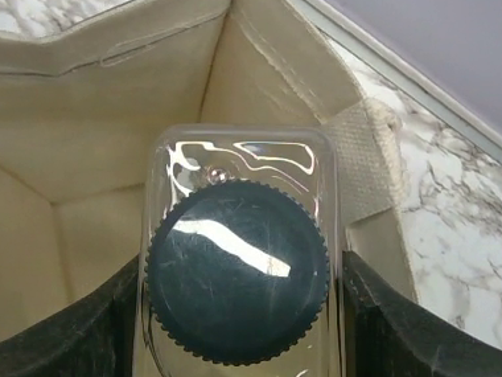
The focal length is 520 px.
Teleop here, how wide is the black cap so I can set the jaws? (Unit: mm) A rough figure will do.
=> Best guess: 34 mm.
How far back from the lens is the black cap? (Unit: mm) A rough figure will do.
=> It's roughly 95 mm from the lens.
